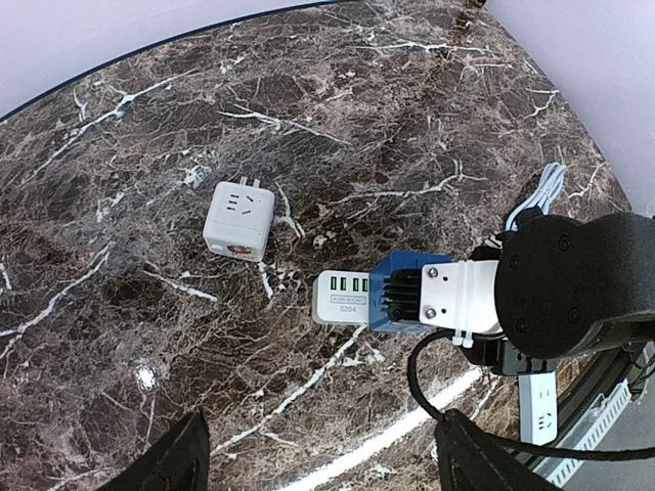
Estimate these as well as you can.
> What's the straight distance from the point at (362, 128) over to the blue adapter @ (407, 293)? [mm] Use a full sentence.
The 3D distance between the point at (362, 128) and the blue adapter @ (407, 293) comes to 279 mm.
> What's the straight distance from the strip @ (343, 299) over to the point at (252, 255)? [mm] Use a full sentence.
The 3D distance between the strip @ (343, 299) and the point at (252, 255) comes to 95 mm.
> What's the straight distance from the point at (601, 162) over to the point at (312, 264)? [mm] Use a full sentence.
The 3D distance between the point at (601, 162) and the point at (312, 264) comes to 608 mm.
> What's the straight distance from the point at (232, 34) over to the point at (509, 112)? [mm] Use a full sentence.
The 3D distance between the point at (232, 34) and the point at (509, 112) comes to 458 mm.
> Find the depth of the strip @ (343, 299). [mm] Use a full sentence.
The range from the camera to the strip @ (343, 299) is 328 mm.
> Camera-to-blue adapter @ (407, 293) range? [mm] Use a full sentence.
The distance from the camera to the blue adapter @ (407, 293) is 216 mm.
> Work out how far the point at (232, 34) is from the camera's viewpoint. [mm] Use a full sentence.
The range from the camera to the point at (232, 34) is 449 mm.
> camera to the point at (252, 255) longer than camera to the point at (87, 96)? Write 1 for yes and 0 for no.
0
